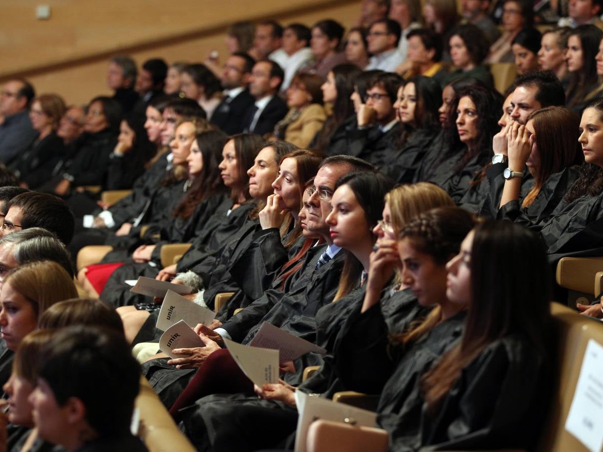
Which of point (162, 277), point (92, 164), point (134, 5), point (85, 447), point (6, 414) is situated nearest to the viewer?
point (85, 447)

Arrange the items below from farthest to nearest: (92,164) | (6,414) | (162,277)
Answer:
1. (92,164)
2. (162,277)
3. (6,414)

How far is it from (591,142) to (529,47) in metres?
5.01

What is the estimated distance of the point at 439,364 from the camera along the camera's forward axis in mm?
4157

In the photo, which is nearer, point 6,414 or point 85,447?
point 85,447

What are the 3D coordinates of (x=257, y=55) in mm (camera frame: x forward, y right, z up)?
(17140, -426, 1648)

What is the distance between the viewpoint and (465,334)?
4.01m

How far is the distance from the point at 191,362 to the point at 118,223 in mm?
6212

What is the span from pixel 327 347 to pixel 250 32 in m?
12.6

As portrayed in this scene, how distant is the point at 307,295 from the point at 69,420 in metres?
2.35

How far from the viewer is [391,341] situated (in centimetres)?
469

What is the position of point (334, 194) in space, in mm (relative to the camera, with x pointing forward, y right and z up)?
(5465, 102, 97)

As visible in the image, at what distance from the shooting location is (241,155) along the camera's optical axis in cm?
887

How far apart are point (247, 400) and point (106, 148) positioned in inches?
385

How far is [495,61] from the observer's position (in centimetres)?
1360

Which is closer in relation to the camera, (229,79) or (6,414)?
(6,414)

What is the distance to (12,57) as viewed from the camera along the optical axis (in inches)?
748

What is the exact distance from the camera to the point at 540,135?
723cm

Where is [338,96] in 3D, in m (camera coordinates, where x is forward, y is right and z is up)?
(12.09, 0.26, 0.89)

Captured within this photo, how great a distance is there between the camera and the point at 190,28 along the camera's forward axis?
19091mm

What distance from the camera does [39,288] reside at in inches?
198

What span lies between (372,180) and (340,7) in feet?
44.6

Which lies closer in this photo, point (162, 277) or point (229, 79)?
point (162, 277)
